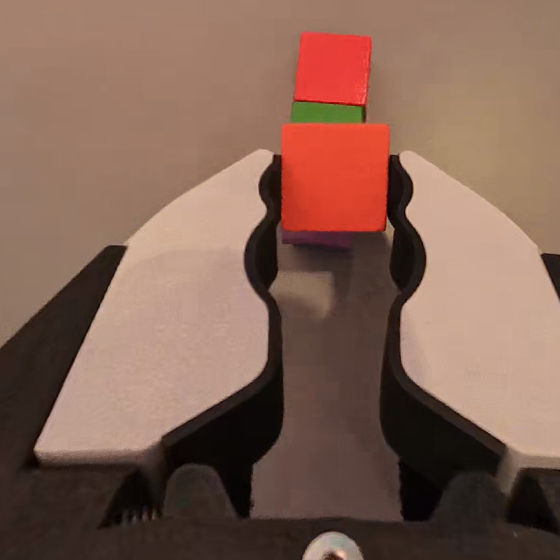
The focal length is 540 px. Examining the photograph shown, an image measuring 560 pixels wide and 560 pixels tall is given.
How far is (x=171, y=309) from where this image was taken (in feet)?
0.28

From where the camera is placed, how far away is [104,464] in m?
0.07

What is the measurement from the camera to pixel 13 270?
0.23m

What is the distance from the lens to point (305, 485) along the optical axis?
0.21m

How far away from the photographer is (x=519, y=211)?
0.635 feet

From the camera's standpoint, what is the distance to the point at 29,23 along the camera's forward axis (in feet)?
0.72

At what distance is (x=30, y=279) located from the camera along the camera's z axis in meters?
0.23

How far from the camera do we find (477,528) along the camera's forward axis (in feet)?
0.18
